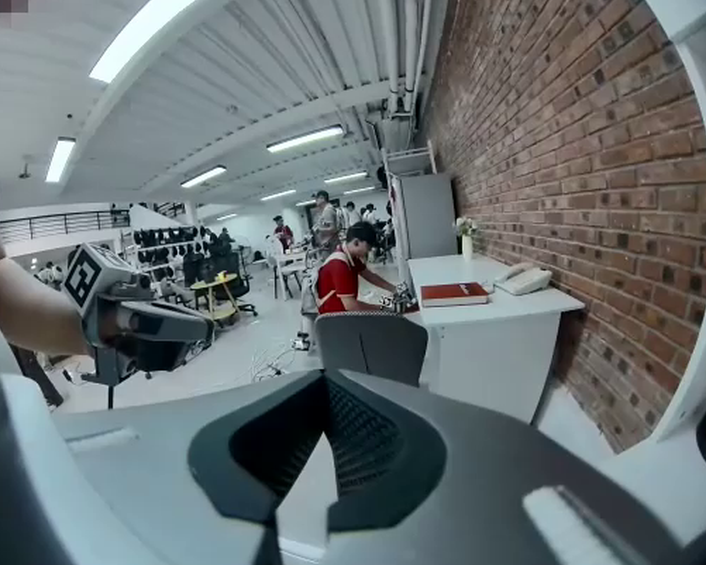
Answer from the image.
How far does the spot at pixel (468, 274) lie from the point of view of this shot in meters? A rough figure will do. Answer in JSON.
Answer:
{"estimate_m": 1.1}
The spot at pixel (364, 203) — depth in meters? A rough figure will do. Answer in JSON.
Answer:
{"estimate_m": 4.2}
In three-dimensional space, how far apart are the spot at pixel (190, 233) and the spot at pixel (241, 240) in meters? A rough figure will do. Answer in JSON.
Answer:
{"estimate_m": 1.2}
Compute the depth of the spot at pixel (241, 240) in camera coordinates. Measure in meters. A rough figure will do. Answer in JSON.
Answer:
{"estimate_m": 4.4}
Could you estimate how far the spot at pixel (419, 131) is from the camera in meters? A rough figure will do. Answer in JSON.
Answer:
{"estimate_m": 2.9}
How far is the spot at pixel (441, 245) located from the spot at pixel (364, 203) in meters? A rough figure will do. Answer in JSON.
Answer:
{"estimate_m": 2.6}
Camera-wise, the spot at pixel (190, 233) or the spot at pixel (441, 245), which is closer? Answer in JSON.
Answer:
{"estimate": "spot at pixel (441, 245)"}
